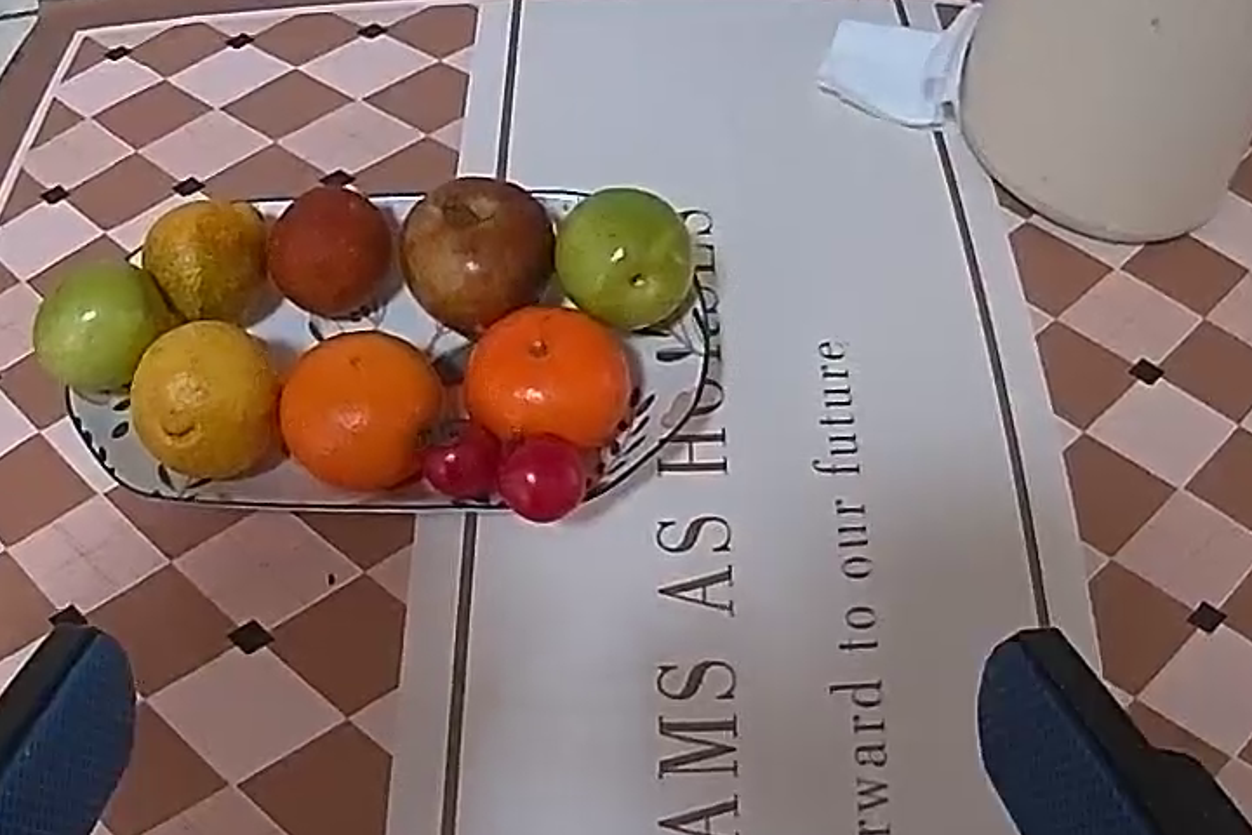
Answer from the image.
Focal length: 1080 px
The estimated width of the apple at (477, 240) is 0.062 m.
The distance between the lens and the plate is 0.435 m.
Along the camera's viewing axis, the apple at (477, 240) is 0.419 m out.
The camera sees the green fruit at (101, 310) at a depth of 0.405 m.
